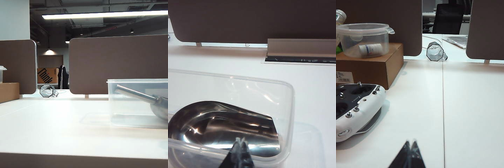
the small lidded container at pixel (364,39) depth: 0.47 meters
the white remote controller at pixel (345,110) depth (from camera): 0.32 meters
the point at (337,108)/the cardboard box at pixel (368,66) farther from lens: the cardboard box at pixel (368,66)
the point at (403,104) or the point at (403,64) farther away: the point at (403,64)
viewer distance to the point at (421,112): 0.40 meters
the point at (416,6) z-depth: 0.61 meters
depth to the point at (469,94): 0.48 meters
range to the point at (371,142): 0.32 meters
